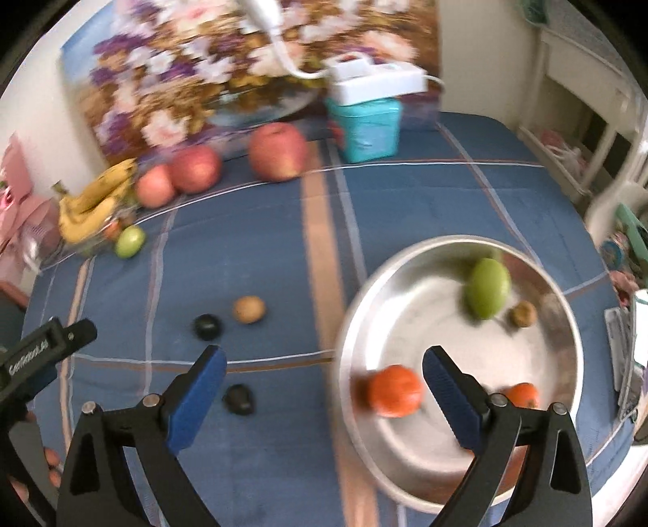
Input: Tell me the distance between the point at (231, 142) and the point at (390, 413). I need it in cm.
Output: 39.7
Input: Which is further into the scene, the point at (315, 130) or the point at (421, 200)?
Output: point at (315, 130)
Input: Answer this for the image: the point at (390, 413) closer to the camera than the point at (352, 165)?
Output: Yes.
